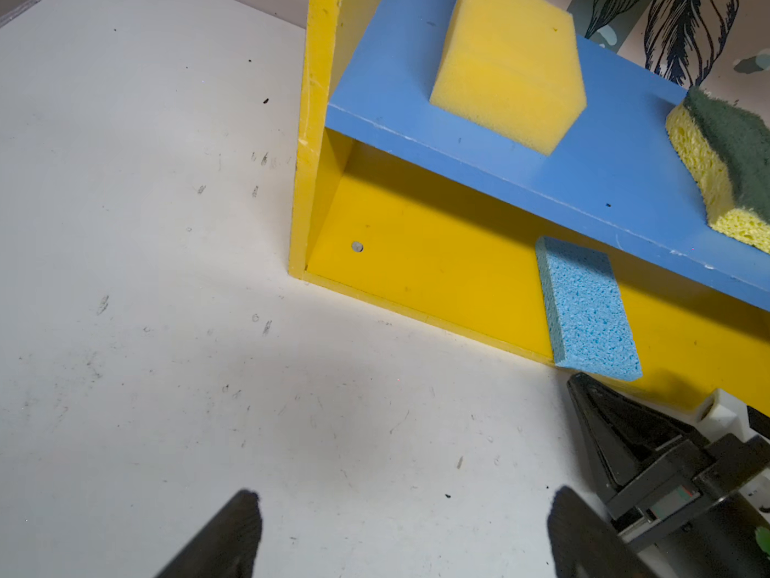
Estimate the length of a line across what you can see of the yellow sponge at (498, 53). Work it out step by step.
Actual span ≈ 7.2 cm
Endpoints: (448, 31), (584, 91)
Span in pixels = √((584 − 448)² + (91 − 31)²) = 149 px
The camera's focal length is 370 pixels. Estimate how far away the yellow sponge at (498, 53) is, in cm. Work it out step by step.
Distance = focal length × actual span ÷ span in pixels = 370 × 7.2 ÷ 149 = 17.9 cm
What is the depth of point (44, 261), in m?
0.235
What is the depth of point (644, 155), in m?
0.235
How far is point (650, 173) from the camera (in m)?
0.226
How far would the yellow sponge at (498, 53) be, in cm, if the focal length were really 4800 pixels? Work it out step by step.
Distance = focal length × actual span ÷ span in pixels = 4800 × 7.2 ÷ 149 = 231.9 cm
